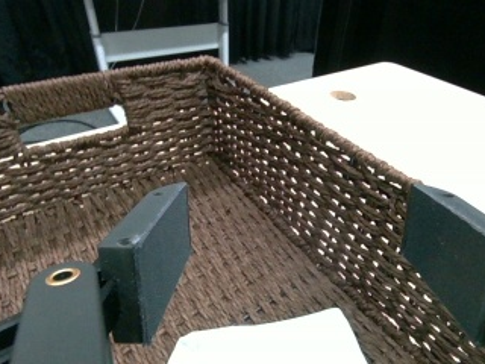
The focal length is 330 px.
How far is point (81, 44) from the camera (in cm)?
196.1
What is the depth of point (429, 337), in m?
0.214
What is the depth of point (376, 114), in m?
0.530
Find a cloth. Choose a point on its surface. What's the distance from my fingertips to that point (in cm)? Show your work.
Where the fingertips would meet: pixel (296, 203), depth ≈ 11.4 cm
Cloth: pixel (265, 345), depth ≈ 21.1 cm
Ahead = object depth − fingertip depth = 21.1 − 11.4 = 9.7 cm
Right of the fingertips ≈ -1.1 cm
Down from the fingertips ≈ 9.7 cm
Distance = √(ahead² + right² + down²) = √(9.7² + (-1.1)² + 9.7²) = 13.8 cm
